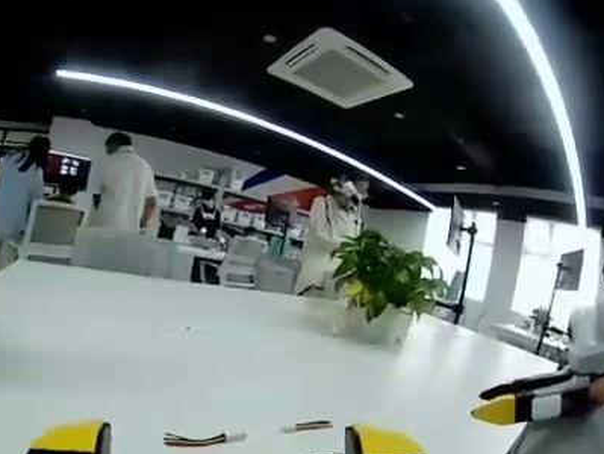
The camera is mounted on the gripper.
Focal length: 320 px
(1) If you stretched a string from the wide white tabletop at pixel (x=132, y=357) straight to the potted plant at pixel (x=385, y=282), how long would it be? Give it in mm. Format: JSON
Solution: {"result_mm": 698}
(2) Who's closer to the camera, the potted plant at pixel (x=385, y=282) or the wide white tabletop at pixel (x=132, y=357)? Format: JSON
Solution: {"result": "wide white tabletop"}
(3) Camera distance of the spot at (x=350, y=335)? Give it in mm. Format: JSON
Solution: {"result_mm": 930}
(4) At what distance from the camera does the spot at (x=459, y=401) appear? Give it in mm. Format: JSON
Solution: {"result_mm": 539}
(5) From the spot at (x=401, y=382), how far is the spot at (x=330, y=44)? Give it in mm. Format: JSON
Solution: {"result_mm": 2475}
